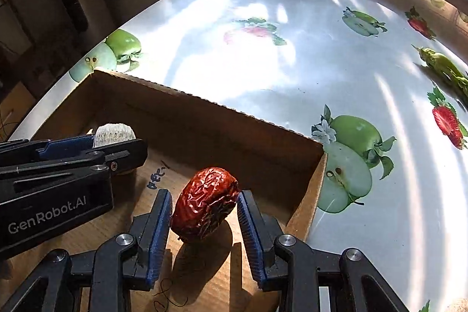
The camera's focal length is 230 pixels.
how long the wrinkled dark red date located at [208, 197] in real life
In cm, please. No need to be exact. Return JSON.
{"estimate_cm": 4}

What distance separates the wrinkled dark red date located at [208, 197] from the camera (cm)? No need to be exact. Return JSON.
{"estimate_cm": 11}

